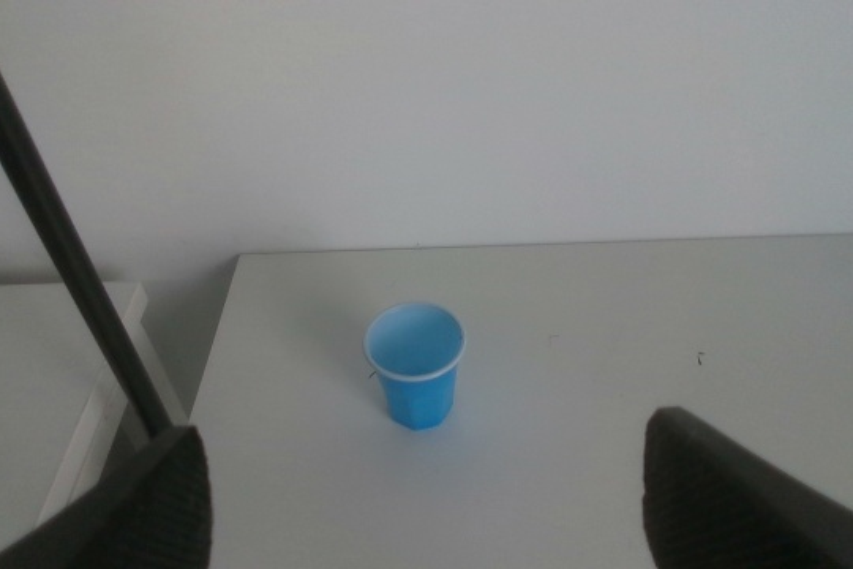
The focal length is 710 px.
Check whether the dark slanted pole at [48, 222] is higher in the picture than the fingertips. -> yes
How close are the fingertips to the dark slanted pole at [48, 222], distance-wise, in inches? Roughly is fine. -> 14 in
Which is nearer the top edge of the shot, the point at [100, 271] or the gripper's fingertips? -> the point at [100, 271]
